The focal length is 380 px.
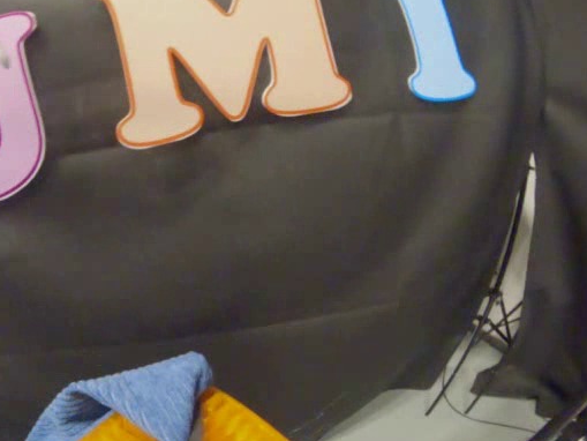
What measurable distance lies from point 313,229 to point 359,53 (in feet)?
1.039

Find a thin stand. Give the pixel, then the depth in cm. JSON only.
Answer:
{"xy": [486, 316], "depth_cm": 105.5}

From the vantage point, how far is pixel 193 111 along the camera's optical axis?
0.454m

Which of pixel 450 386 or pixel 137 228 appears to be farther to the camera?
pixel 450 386

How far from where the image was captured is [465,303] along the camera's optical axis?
2.971 ft

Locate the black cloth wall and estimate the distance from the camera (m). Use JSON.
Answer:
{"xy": [186, 273], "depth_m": 0.514}

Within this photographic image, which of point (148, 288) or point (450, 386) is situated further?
point (450, 386)

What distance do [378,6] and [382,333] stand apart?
0.678 meters

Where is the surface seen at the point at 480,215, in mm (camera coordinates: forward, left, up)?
(707, -398, 16)

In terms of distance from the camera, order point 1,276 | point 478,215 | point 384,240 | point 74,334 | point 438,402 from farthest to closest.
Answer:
point 438,402 → point 478,215 → point 384,240 → point 74,334 → point 1,276

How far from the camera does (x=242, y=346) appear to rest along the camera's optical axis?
595 millimetres

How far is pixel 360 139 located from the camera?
557mm

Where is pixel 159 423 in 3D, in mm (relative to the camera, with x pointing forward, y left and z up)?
(91, 36, -70)

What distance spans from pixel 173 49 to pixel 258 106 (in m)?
0.145

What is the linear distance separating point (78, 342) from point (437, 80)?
770 millimetres

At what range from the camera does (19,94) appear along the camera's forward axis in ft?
1.161

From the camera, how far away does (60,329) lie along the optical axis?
18.12 inches

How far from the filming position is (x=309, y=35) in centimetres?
48.0

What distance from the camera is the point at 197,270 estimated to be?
0.520 metres
